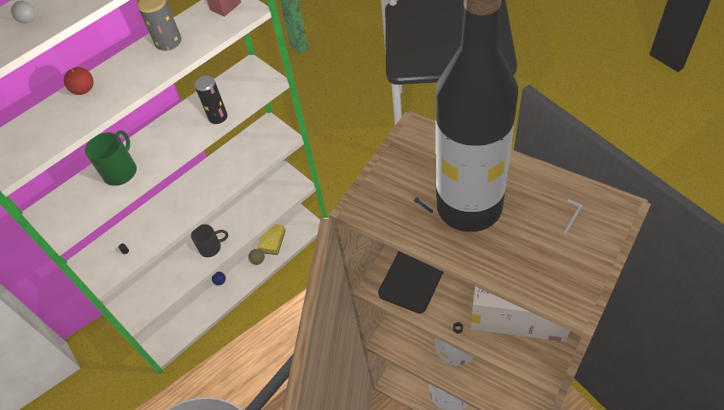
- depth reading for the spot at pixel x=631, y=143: 2.57 m
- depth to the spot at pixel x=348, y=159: 2.66 m
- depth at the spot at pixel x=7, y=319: 1.89 m
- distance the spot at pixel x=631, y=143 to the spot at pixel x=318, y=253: 2.13 m
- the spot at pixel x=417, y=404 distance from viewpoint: 1.21 m
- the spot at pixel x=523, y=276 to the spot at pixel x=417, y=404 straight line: 0.58 m
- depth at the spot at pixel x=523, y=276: 0.71 m
